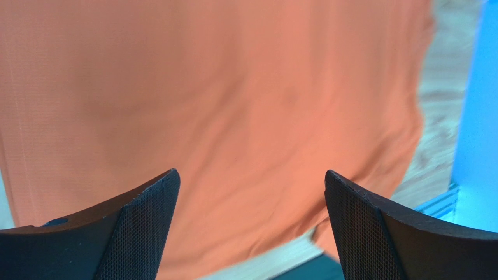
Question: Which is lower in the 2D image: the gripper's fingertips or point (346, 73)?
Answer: In the 2D image, the gripper's fingertips appear lower than point (346, 73).

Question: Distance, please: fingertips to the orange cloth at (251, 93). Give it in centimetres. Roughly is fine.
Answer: The gap between the jaw tips and the orange cloth at (251, 93) is about 16 centimetres.

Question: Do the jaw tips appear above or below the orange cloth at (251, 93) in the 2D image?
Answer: In the 2D image, the jaw tips are below the orange cloth at (251, 93).

